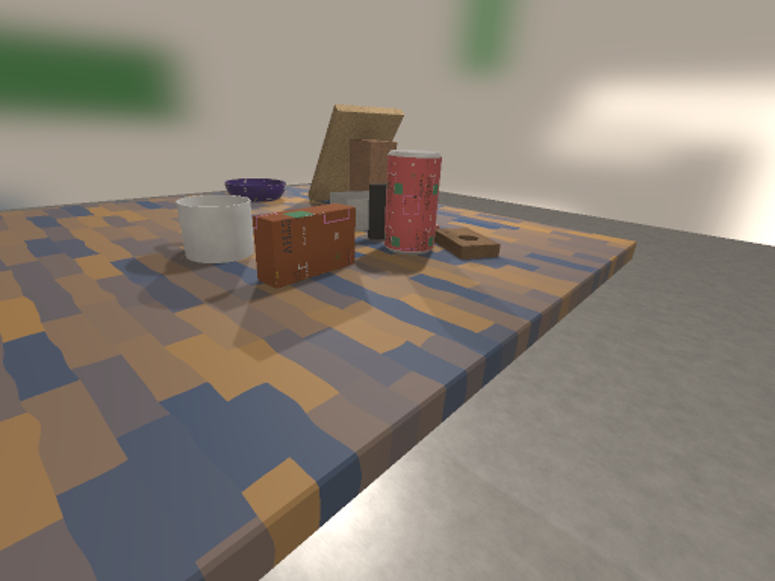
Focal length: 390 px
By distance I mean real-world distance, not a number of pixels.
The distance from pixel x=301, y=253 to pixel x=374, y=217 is 0.178 m.
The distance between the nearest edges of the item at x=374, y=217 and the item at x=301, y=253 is 0.093 m.
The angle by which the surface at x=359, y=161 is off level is 90 degrees.
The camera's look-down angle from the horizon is 23 degrees.
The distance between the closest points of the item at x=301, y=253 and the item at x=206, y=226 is 0.068 m.
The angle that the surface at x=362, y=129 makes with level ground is 51 degrees.
